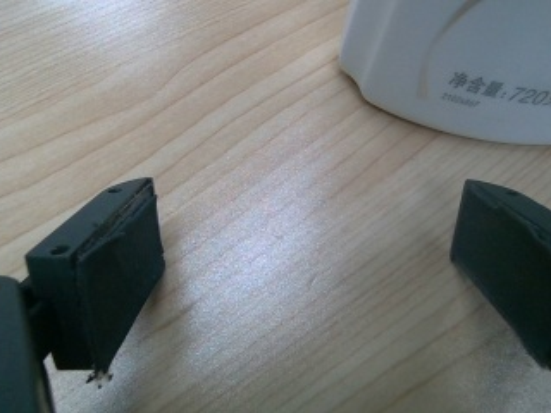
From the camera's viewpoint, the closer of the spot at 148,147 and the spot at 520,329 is the spot at 520,329.
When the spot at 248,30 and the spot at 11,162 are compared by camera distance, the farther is the spot at 248,30.
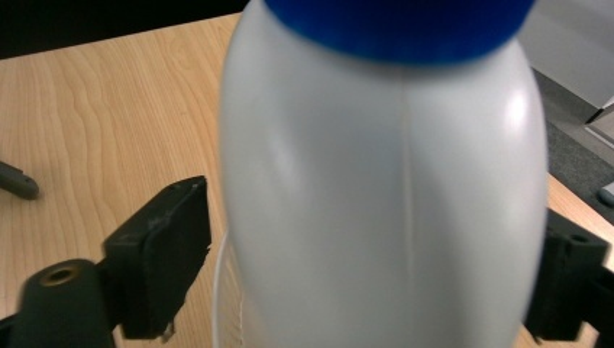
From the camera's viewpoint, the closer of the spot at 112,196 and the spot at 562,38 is the spot at 112,196.
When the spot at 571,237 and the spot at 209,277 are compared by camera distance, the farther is the spot at 209,277.
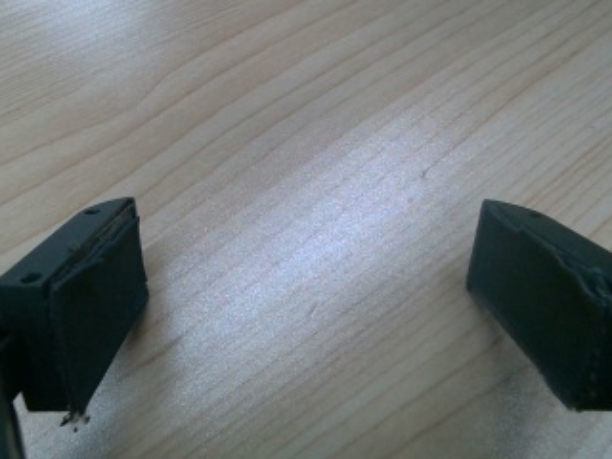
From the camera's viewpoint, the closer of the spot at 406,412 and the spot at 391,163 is the spot at 406,412.
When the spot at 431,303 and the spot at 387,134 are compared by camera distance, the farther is the spot at 387,134.
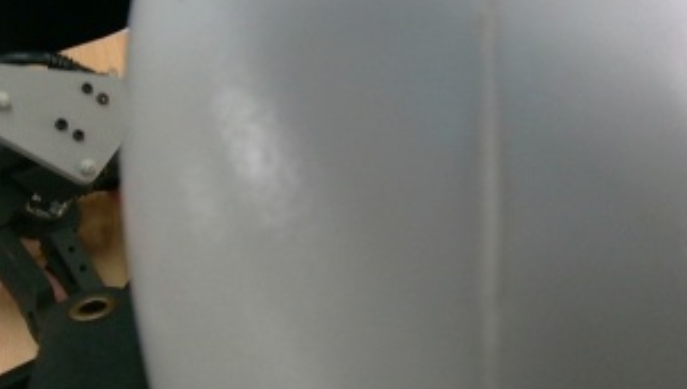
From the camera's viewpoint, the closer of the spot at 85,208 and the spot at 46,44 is the spot at 85,208.
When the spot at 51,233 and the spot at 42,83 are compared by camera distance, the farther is the spot at 51,233.
